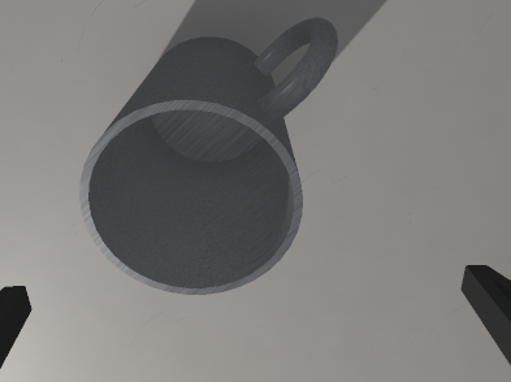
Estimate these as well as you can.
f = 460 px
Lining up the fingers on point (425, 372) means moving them 5.6 inches to the right and 8.7 inches down.
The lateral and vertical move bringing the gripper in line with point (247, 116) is 0.1 inches to the right and 0.9 inches up.
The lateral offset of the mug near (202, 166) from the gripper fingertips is 0.8 inches to the left.
